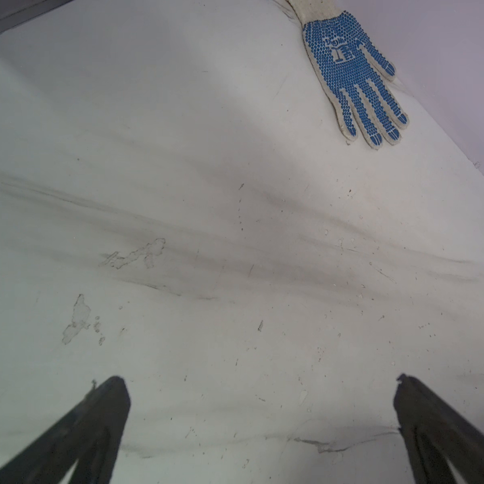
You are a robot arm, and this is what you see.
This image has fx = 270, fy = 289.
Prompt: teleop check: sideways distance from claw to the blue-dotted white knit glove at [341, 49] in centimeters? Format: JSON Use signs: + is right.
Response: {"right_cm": 10}

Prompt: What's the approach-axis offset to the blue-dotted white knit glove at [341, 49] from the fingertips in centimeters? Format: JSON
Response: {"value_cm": 36}

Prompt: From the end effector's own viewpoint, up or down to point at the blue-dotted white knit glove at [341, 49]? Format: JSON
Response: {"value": "up"}

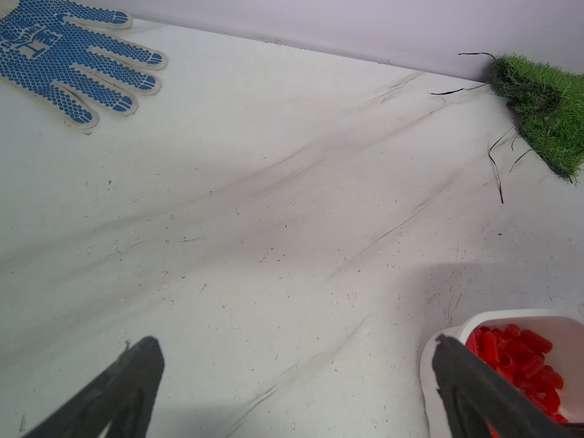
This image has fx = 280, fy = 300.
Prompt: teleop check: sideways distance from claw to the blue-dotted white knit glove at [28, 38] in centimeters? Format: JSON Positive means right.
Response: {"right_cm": -30}

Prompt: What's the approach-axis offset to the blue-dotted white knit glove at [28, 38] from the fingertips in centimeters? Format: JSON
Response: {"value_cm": 28}

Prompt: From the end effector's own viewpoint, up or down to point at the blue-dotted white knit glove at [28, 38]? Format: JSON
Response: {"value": "up"}

